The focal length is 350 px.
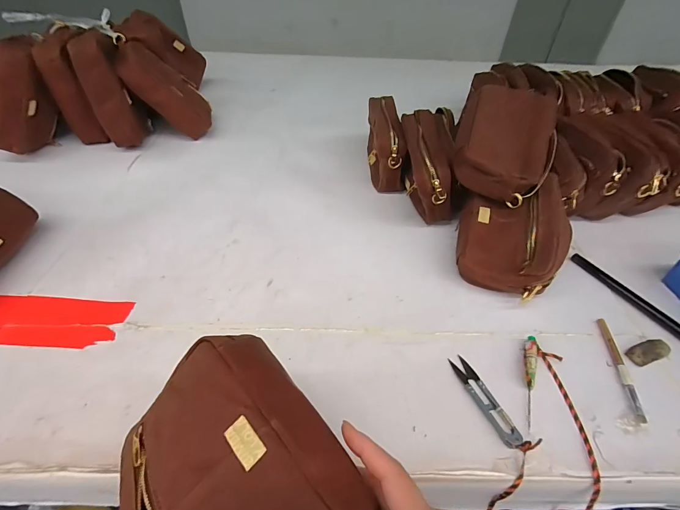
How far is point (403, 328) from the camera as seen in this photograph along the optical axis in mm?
434

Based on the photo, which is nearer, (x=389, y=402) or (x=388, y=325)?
(x=389, y=402)

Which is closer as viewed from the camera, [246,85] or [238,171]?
[238,171]

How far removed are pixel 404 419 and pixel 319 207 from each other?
1.195 ft

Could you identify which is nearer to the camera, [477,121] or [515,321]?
[515,321]

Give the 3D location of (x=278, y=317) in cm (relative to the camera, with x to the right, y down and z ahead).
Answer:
(-7.6, 7.8, 43.5)

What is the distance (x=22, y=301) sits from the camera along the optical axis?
449mm

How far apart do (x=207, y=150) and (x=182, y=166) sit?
0.248ft

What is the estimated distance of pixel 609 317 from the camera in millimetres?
456

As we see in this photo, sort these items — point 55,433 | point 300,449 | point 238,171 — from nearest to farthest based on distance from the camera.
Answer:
point 300,449
point 55,433
point 238,171

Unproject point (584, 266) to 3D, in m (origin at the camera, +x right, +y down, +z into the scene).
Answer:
(0.361, 0.017, 0.516)

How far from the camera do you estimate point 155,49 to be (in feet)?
2.470

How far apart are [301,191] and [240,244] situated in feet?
0.538

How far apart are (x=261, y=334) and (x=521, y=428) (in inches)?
11.52

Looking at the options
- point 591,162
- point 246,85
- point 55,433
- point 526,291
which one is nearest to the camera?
point 55,433

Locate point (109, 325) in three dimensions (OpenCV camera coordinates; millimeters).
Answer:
(-280, 85, 425)

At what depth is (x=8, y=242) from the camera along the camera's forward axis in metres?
0.476

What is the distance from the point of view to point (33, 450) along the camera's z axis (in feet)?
1.056

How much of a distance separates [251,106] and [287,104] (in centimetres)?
11.2

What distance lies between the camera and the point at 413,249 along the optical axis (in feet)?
1.789

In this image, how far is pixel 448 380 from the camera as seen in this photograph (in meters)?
0.386

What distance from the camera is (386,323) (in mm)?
440

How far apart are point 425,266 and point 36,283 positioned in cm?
53.6
